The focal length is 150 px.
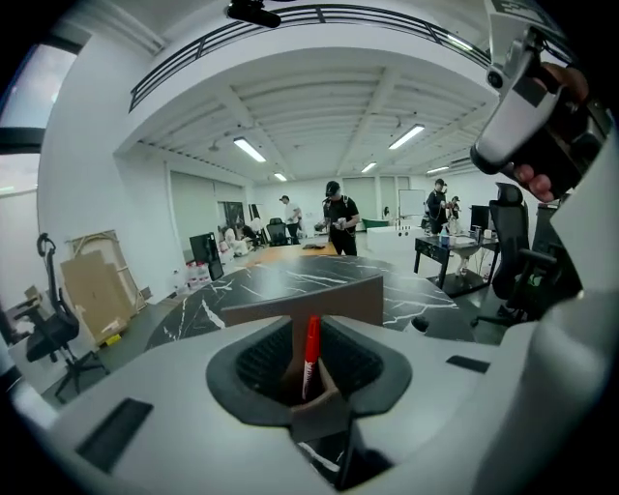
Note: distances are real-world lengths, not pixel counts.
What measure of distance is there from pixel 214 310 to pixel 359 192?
191.03 inches

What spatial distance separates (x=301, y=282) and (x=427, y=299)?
0.386 meters

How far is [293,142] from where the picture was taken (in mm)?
2801

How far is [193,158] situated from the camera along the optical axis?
7.824 feet

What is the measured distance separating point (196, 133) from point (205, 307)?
2.842 metres

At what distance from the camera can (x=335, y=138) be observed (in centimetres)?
278.7

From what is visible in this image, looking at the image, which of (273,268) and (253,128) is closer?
(273,268)

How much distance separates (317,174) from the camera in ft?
14.147

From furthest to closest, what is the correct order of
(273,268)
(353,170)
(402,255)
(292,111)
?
(353,170)
(402,255)
(292,111)
(273,268)

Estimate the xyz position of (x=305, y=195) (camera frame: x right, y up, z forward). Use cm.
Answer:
(-14.0, 159.7, 446.4)

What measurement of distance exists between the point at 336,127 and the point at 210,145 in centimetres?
244.1

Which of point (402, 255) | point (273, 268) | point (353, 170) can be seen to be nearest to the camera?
point (273, 268)

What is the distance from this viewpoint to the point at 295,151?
10.614 feet

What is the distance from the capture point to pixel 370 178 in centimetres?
432.5

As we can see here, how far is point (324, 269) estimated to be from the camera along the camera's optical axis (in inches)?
23.52

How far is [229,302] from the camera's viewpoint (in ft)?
1.399

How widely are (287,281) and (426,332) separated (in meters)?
0.443

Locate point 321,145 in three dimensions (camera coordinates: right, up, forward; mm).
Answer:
(286, 2410, 3079)

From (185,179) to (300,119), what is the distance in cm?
300.7

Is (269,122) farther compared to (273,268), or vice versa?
(269,122)

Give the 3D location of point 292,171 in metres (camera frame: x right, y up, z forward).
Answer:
(-0.552, 2.430, 4.426)

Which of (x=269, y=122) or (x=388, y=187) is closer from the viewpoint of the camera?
(x=269, y=122)

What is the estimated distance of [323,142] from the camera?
9.653 ft
